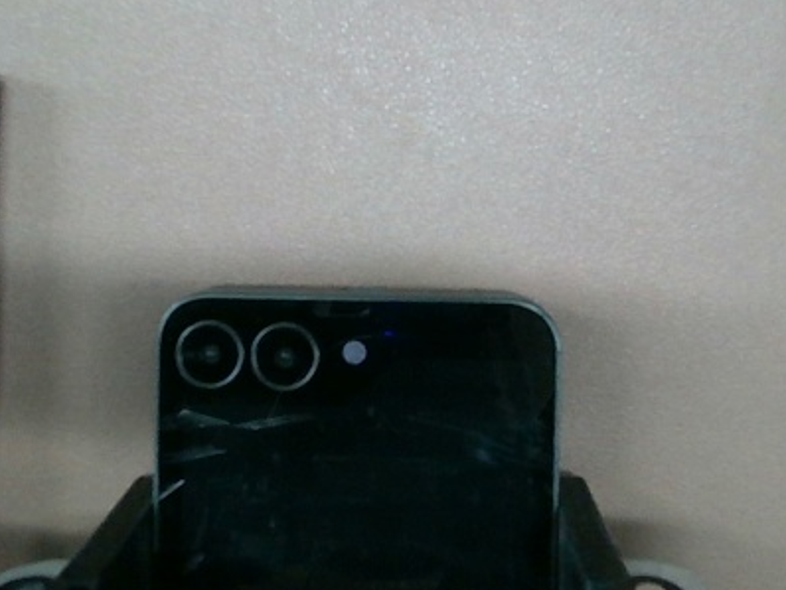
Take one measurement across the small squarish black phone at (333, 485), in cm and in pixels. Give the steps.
True span ≈ 6.8 cm
Opposite edges: (156, 483), (555, 489)
Span in the image = √((555 - 156)² + (489 - 483)²) = 399 px
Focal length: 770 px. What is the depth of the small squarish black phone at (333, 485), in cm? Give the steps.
Distance = focal length × true span / span in the image = 770 × 6.8 / 399 = 13.1 cm
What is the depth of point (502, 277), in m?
0.150
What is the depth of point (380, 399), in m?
0.130
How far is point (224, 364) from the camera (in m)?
0.130
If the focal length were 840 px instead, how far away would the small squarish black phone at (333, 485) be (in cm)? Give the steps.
Distance = focal length × true span / span in the image = 840 × 6.8 / 399 = 14.3 cm
